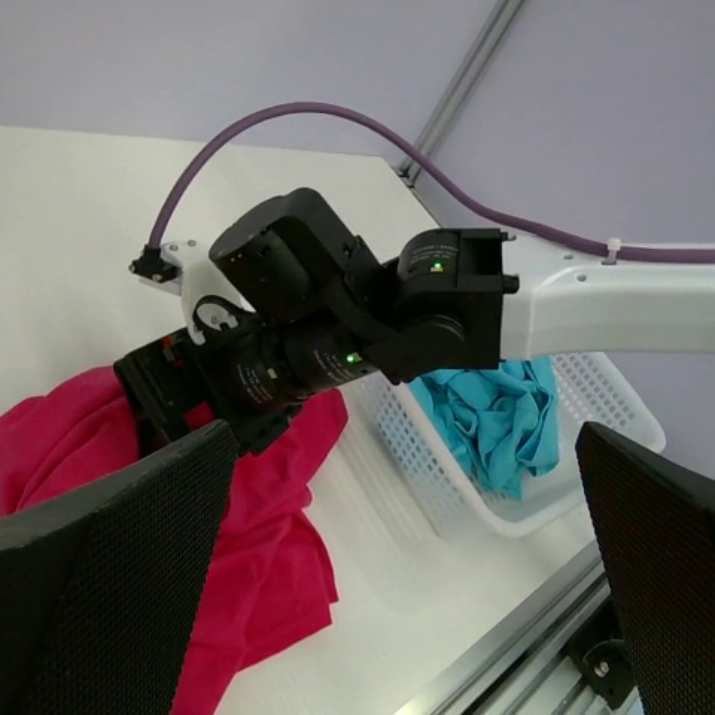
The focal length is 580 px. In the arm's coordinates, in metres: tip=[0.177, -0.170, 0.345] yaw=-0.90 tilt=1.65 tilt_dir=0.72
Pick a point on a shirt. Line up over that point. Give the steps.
Shirt: pixel (262, 551)
Going straight down, the gripper lands: below the image
Offset right in the image: about 0.040 m
Offset up in the image: about 0.114 m
Image right, in the arm's axes = (cos(yaw), sin(yaw)) = (cos(-0.90), sin(-0.90)) = (0.622, -0.783)
Image up, in the arm's axes = (-sin(yaw), cos(yaw)) = (0.783, 0.622)
Move = offset right * image right + offset up * image up = 0.040 * (0.622, -0.783) + 0.114 * (0.783, 0.622) = (0.114, 0.040) m
New position = tip + move = (0.177, -0.170) + (0.114, 0.040) = (0.291, -0.130) m
Distance to move = sqrt(0.114^2 + 0.040^2) = 0.121 m
Lined up already (within 0.02 m)? 0.121 >= 0.02, so no
